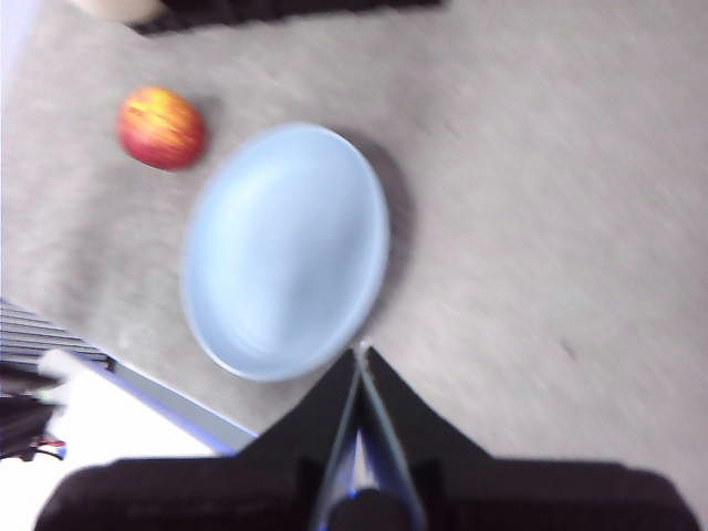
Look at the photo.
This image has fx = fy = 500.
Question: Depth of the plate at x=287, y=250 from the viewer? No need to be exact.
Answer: 0.41 metres or so.

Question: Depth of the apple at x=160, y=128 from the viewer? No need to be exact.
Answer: 0.45 metres or so.

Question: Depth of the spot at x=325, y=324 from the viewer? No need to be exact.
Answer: 0.37 metres or so.

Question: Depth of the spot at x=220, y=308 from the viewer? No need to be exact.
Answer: 0.44 metres or so.

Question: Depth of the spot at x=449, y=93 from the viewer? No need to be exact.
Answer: 0.36 metres or so.

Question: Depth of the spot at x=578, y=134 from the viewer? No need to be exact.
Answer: 0.31 metres or so.

